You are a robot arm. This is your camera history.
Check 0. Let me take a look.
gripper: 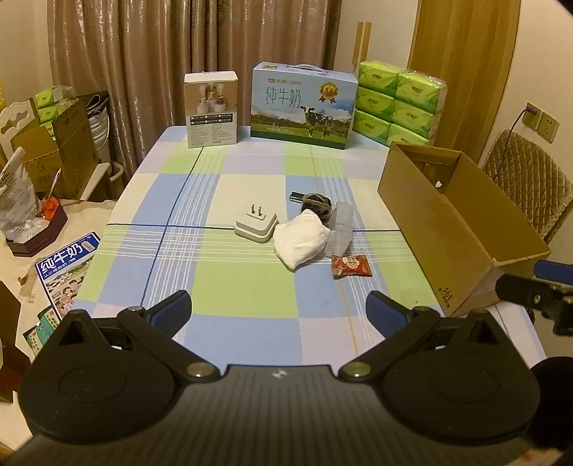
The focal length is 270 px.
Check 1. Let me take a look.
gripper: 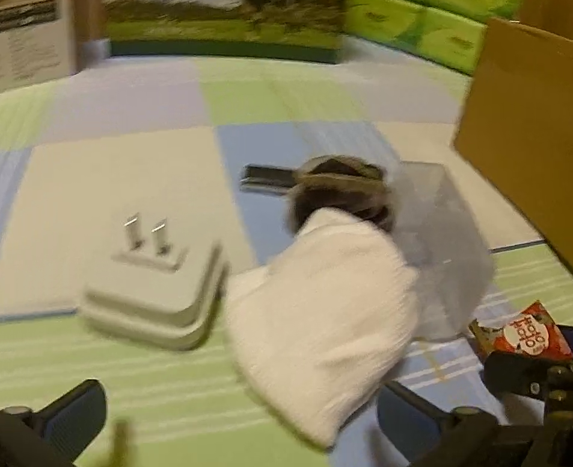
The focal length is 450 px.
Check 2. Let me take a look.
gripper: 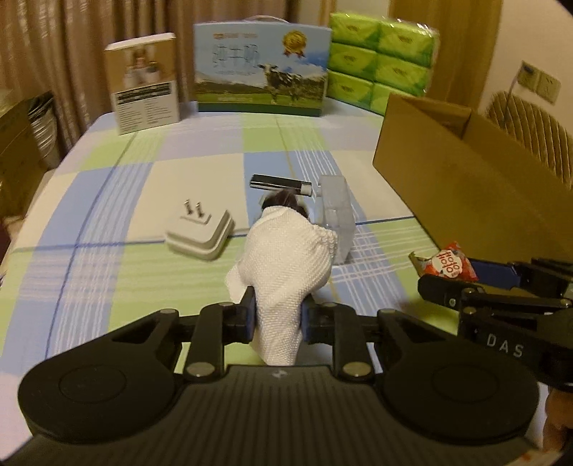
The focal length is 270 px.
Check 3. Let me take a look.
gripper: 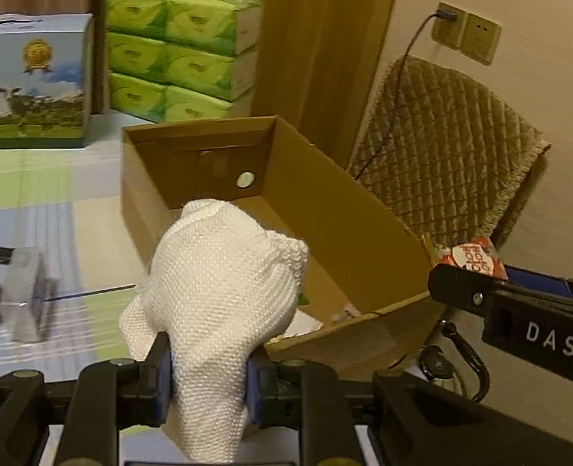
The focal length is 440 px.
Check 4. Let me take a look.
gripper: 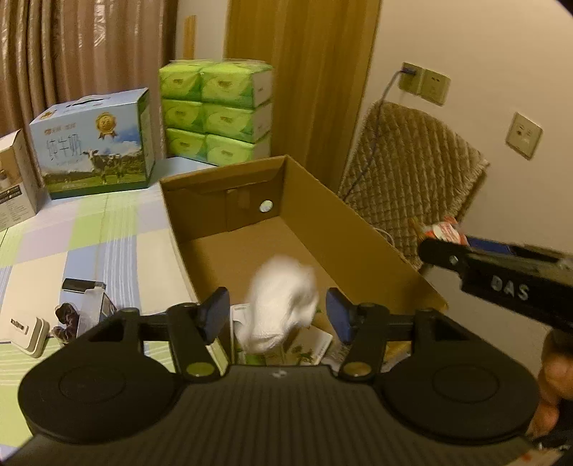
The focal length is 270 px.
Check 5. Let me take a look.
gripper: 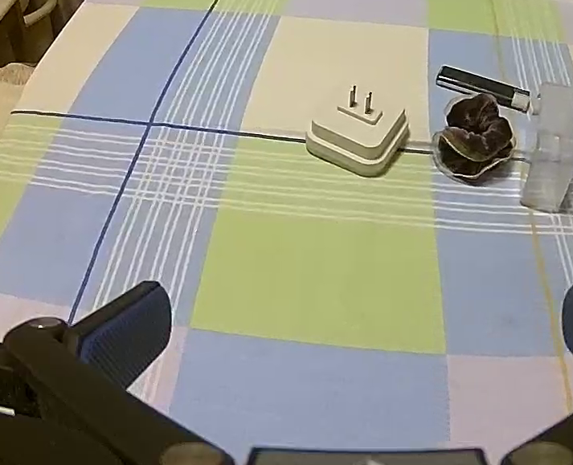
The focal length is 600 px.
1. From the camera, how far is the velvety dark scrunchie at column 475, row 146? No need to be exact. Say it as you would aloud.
forty centimetres
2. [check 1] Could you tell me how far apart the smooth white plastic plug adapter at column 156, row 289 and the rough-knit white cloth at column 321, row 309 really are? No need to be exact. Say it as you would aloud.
seven centimetres
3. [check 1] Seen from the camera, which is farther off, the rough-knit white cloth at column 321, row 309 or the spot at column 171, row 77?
the spot at column 171, row 77
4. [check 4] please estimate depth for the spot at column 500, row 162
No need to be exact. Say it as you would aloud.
forty-eight centimetres
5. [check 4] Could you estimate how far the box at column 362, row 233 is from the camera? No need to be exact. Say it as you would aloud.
thirty-two centimetres
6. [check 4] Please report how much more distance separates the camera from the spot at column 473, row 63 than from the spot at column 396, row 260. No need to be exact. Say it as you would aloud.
seventeen centimetres
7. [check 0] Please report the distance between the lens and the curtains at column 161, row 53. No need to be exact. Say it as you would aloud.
one hundred eighteen centimetres
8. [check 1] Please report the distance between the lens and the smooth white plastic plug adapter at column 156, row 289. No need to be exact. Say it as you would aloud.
nineteen centimetres
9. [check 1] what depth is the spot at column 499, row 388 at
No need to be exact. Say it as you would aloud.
eighteen centimetres
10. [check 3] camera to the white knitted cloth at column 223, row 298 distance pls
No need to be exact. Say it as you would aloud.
thirteen centimetres
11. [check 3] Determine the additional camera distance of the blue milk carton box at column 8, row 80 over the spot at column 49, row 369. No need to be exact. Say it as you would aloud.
nineteen centimetres
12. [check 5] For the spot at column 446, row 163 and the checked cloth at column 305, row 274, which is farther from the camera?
the spot at column 446, row 163
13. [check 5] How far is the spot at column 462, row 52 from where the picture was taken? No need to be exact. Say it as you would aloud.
fifty-two centimetres
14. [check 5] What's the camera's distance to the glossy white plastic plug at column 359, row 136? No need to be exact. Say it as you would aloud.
forty-one centimetres
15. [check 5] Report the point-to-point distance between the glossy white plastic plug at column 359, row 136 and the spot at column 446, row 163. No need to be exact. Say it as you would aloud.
seven centimetres
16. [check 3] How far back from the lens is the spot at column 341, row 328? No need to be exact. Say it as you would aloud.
thirty centimetres
